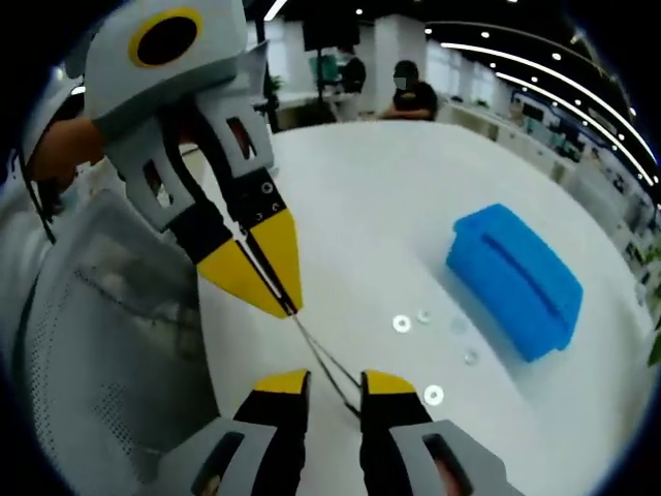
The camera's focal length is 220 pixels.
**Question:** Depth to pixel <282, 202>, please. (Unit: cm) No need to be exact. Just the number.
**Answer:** 10

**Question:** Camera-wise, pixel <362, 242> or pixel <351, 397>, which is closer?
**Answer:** pixel <351, 397>

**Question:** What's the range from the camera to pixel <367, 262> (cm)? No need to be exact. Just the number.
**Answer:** 23

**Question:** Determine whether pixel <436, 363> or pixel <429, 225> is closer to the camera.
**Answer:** pixel <436, 363>

